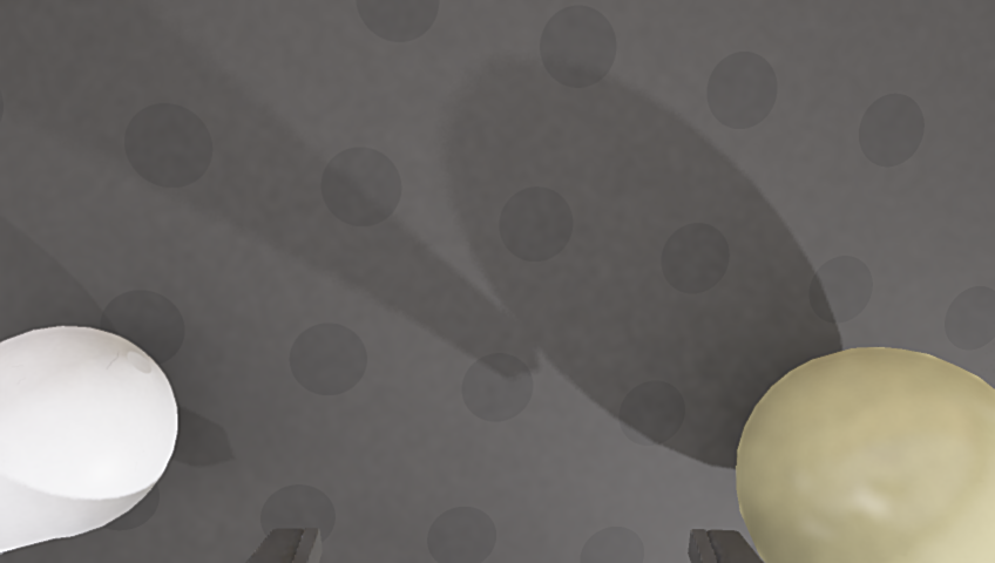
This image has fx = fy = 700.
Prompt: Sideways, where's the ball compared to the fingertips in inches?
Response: right 1.9 inches

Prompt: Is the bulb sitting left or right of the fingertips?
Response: left

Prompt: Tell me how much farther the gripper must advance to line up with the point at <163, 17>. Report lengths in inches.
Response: 0.8 inches

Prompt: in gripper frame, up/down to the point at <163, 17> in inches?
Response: up 2.9 inches

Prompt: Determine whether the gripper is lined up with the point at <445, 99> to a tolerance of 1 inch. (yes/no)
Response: no

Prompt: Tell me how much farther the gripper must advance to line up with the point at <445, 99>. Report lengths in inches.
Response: 0.9 inches

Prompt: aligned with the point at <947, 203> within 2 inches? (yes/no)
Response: no

